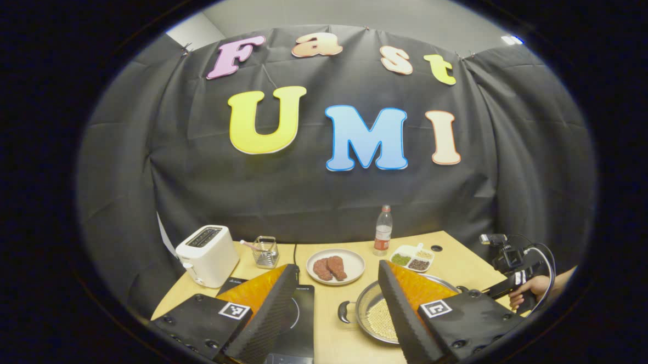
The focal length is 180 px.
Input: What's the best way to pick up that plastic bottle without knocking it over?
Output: Grip it gently around the middle and lift it straight up, without squeezing too hard.
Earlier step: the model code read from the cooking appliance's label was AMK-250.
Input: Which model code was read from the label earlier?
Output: The model code read from the label was AMK-250.
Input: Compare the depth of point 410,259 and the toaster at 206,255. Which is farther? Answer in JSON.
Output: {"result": "point 410,259"}
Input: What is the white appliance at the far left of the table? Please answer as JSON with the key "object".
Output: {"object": "toaster"}
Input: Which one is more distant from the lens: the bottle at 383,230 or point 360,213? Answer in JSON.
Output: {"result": "point 360,213"}
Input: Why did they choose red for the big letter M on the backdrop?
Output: The M is blue, not red.
